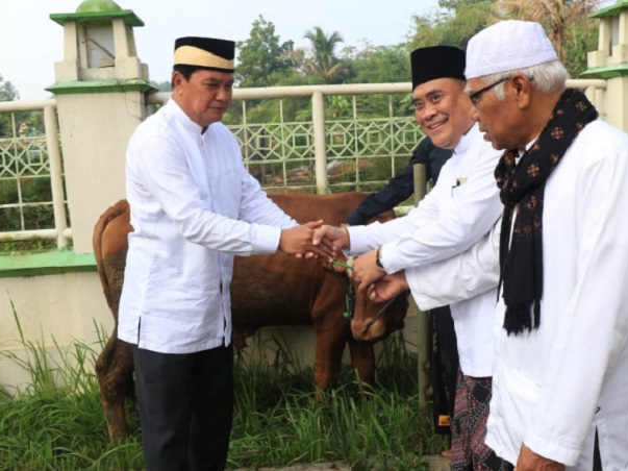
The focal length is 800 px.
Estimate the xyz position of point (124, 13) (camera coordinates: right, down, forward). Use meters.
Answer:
(-1.17, -1.37, 4.99)

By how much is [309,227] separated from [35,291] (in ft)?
8.38

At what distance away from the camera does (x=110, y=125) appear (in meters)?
4.98

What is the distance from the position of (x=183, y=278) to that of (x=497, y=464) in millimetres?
1407

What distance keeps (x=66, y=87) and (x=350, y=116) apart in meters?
1.82

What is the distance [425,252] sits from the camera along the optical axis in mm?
2732

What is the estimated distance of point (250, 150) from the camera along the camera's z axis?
530 cm

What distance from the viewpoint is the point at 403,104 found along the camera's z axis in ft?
25.9

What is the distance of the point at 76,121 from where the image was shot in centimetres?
498

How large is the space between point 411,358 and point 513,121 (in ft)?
10.4

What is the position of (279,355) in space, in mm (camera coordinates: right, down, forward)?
(-221, 777, 5191)

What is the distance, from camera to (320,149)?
5.23 metres

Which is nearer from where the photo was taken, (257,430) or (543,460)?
(543,460)

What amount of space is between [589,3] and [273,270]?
28705mm

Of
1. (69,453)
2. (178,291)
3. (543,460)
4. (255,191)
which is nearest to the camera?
(543,460)

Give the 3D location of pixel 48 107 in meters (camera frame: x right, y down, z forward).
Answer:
(-1.66, -0.80, 5.11)

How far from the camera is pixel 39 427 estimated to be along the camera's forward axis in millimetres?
4769

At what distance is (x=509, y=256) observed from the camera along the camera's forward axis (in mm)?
2013

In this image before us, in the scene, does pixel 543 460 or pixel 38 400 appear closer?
pixel 543 460

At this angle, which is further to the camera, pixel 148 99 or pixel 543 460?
pixel 148 99

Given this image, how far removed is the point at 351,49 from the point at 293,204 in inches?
2282

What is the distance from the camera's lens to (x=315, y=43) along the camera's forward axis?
2398 inches

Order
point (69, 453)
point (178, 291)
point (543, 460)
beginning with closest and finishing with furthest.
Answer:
1. point (543, 460)
2. point (178, 291)
3. point (69, 453)
